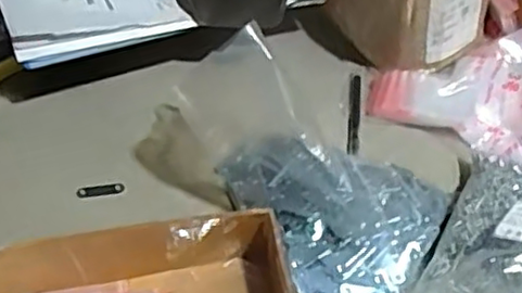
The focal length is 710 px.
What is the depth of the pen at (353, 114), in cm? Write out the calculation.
Edges: (356, 74), (352, 154)
Actual size parallel to the image plane ~ 8.6 cm
Size in the image = sqrt((356 - 352)**2 + (154 - 74)**2) = 80 px
Distance from the camera = focal length * actual size / size in the image = 710 * 8.6 / 80 = 76.3 cm
